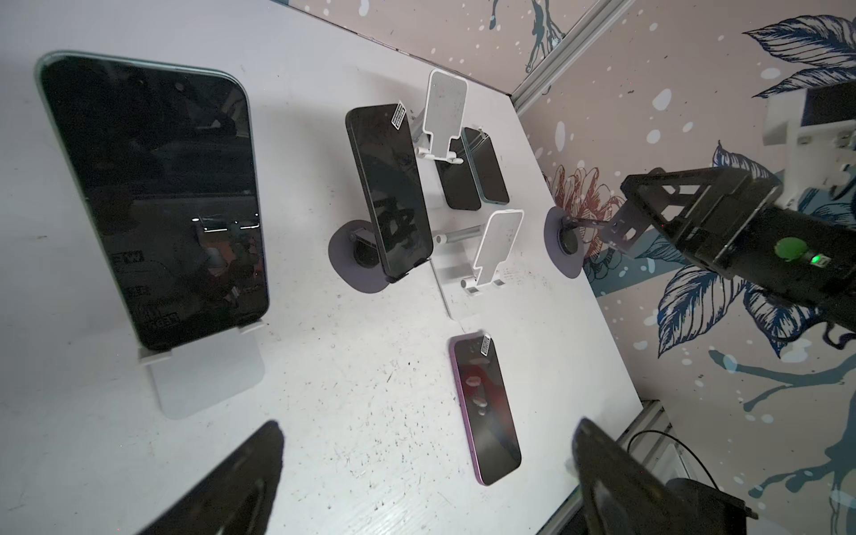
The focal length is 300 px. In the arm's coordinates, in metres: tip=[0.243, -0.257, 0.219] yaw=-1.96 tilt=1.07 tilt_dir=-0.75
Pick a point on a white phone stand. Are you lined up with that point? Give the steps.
White phone stand: pixel (435, 127)
Where the gripper would land if it went straight down: (281, 437)
Gap right in the image ~ 0.096 m
Gap up in the image ~ 0.322 m
Image right, in the arm's axes = (cos(yaw), sin(yaw)) = (cos(-1.96), sin(-1.96)) = (-0.379, -0.925)
Image up, in the arm's axes = (-sin(yaw), cos(yaw)) = (0.925, -0.379)
Move = gap right * image right + gap up * image up = 0.096 * (-0.379, -0.925) + 0.322 * (0.925, -0.379) = (0.261, -0.211) m
Goal = tip + move = (0.243, -0.257) + (0.261, -0.211) = (0.504, -0.468) m
Distance to move = sqrt(0.261**2 + (-0.211)**2) = 0.336 m
Lined up (within 0.02 m)? 0.336 >= 0.02, so no
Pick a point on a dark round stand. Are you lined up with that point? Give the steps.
Dark round stand: pixel (355, 261)
Where the gripper would land if it went straight down: (281, 437)
Gap right in the image ~ 0.043 m
Gap up in the image ~ 0.165 m
Image right, in the arm's axes = (cos(yaw), sin(yaw)) = (cos(-1.96), sin(-1.96)) = (-0.379, -0.925)
Image up, in the arm's axes = (-sin(yaw), cos(yaw)) = (0.925, -0.379)
Move = gap right * image right + gap up * image up = 0.043 * (-0.379, -0.925) + 0.165 * (0.925, -0.379) = (0.136, -0.102) m
Goal = tip + move = (0.243, -0.257) + (0.136, -0.102) = (0.379, -0.359) m
Distance to move = sqrt(0.136**2 + (-0.102)**2) = 0.170 m
Lined up (within 0.02 m)? 0.170 >= 0.02, so no
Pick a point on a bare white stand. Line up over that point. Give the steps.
Bare white stand: pixel (206, 370)
Where the gripper would land if it went straight down: (281, 437)
Gap right in the image ~ -0.065 m
Gap up in the image ~ 0.042 m
Image right, in the arm's axes = (cos(yaw), sin(yaw)) = (cos(-1.96), sin(-1.96)) = (-0.379, -0.925)
Image up, in the arm's axes = (-sin(yaw), cos(yaw)) = (0.925, -0.379)
Move = gap right * image right + gap up * image up = -0.065 * (-0.379, -0.925) + 0.042 * (0.925, -0.379) = (0.063, 0.044) m
Goal = tip + move = (0.243, -0.257) + (0.063, 0.044) = (0.306, -0.213) m
Distance to move = sqrt(0.063**2 + 0.044**2) = 0.077 m
Lined up to begin with (within 0.02 m)? 0.077 >= 0.02, so no
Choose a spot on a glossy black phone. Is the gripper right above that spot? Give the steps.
Glossy black phone: pixel (153, 125)
Where the gripper would land if it went straight down: (281, 437)
Gap right in the image ~ -0.110 m
Gap up in the image ~ 0.115 m
Image right, in the arm's axes = (cos(yaw), sin(yaw)) = (cos(-1.96), sin(-1.96)) = (-0.379, -0.925)
Image up, in the arm's axes = (-sin(yaw), cos(yaw)) = (0.925, -0.379)
Move = gap right * image right + gap up * image up = -0.110 * (-0.379, -0.925) + 0.115 * (0.925, -0.379) = (0.148, 0.058) m
Goal = tip + move = (0.243, -0.257) + (0.148, 0.058) = (0.391, -0.199) m
Distance to move = sqrt(0.148**2 + 0.058**2) = 0.159 m
Lined up (within 0.02 m)? 0.159 >= 0.02, so no
